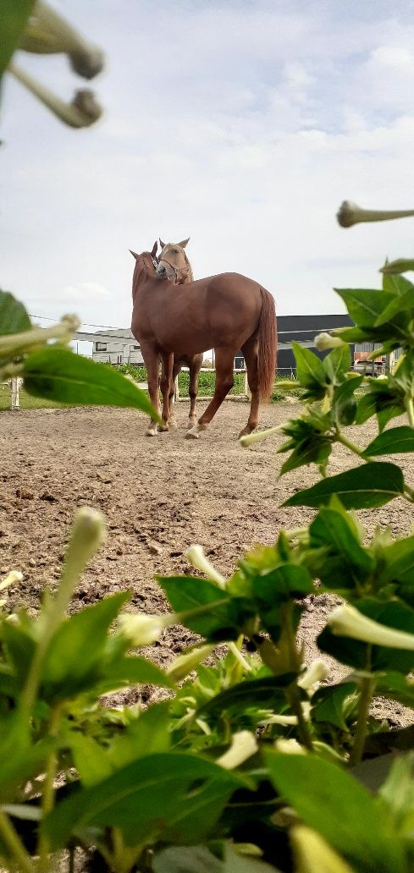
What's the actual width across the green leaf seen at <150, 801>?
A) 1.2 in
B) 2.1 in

A) 1.2 in

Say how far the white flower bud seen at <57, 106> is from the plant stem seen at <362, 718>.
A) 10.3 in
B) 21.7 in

A) 10.3 in

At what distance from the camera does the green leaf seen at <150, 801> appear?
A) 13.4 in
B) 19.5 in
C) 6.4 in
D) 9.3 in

A) 13.4 in

